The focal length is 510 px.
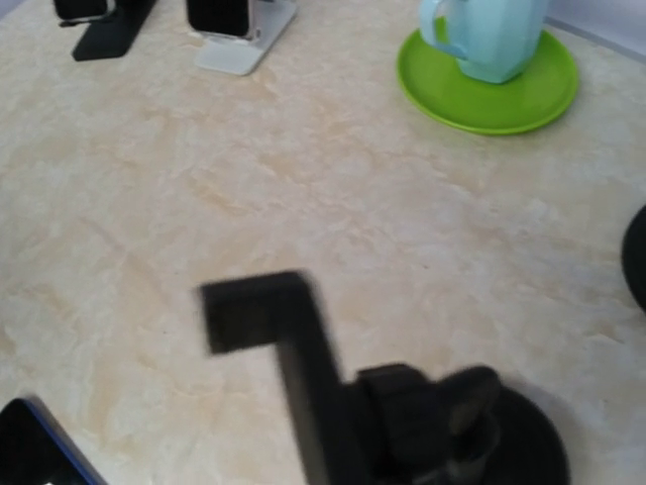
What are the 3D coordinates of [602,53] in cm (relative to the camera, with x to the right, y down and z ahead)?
(26.0, -17.3, 41.9)

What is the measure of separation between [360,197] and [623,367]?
0.212m

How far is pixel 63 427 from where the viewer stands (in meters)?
0.317

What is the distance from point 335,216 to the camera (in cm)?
37.1

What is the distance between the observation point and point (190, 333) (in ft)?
1.117

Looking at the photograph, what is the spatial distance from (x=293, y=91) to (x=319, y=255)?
0.166 meters

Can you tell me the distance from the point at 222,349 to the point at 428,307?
233 millimetres

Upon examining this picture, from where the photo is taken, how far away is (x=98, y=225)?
39.9 centimetres

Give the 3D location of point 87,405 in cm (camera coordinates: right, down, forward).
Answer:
(-15.7, 11.0, 32.4)

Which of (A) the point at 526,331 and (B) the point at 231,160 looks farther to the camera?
(B) the point at 231,160

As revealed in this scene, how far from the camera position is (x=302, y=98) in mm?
436

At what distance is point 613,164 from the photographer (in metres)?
0.360

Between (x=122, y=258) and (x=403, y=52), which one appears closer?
(x=122, y=258)

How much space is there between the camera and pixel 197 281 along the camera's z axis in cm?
36.0

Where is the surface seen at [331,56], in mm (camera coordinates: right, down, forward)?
(12, -172, 459)

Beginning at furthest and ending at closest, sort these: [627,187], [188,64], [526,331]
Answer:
[188,64] → [627,187] → [526,331]

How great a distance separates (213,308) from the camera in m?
0.101

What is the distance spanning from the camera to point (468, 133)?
1.286 ft

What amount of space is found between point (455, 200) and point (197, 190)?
0.652 feet

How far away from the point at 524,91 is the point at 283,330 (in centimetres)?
37.4

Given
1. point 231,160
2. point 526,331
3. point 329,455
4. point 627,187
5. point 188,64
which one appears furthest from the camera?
point 188,64

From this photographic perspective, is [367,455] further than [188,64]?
No

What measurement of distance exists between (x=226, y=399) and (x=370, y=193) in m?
0.177
